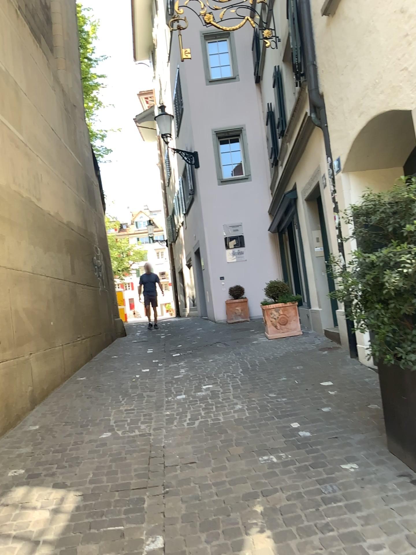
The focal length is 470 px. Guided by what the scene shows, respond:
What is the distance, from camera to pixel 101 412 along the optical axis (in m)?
4.47

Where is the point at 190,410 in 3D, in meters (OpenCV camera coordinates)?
(-0.17, 1.24, 4.31)

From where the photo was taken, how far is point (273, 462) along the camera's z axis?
297 centimetres

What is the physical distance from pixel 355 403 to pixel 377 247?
1769mm

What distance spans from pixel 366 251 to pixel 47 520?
7.74ft

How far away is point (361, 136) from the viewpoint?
441 centimetres

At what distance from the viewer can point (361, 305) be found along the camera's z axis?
272cm

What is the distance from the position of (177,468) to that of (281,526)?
0.99m

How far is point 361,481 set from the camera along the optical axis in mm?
2562

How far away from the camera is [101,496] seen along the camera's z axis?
9.10 feet

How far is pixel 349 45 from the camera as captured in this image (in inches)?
173

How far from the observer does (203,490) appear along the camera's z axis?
2730 mm

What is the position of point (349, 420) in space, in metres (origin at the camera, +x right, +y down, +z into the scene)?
(1.06, 1.09, 3.51)

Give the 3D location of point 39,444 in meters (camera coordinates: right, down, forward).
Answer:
(-1.36, 1.35, 3.73)

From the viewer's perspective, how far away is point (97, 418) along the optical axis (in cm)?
428

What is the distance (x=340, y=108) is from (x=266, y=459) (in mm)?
3434
